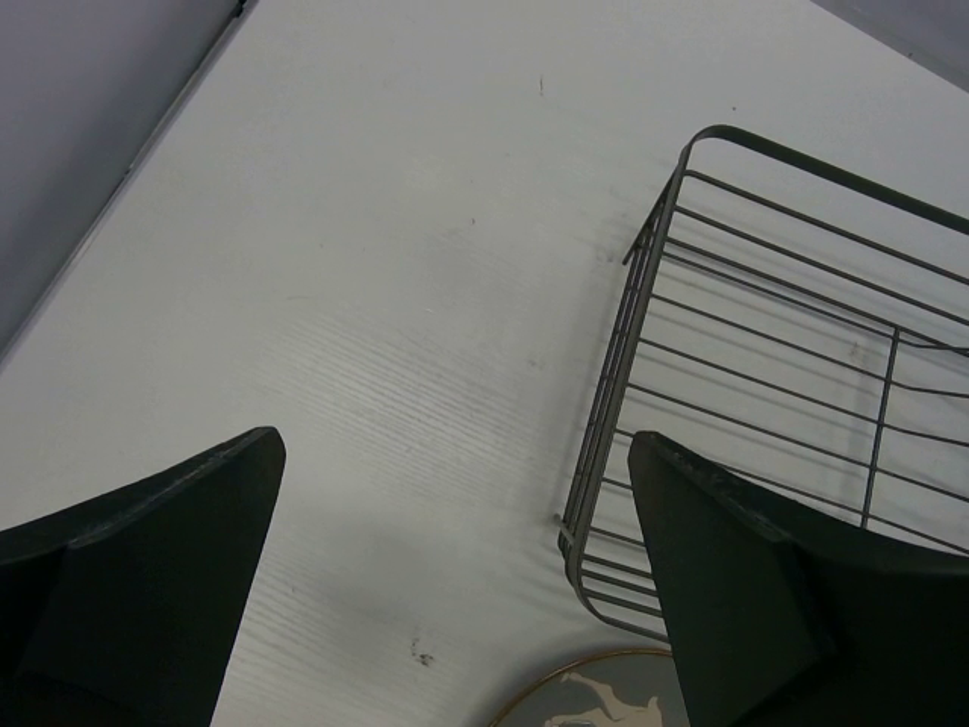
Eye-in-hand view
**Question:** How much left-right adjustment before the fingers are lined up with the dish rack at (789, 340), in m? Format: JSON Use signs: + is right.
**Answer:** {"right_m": 0.219}

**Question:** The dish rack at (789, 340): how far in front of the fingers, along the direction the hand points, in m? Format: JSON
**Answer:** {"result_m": 0.195}

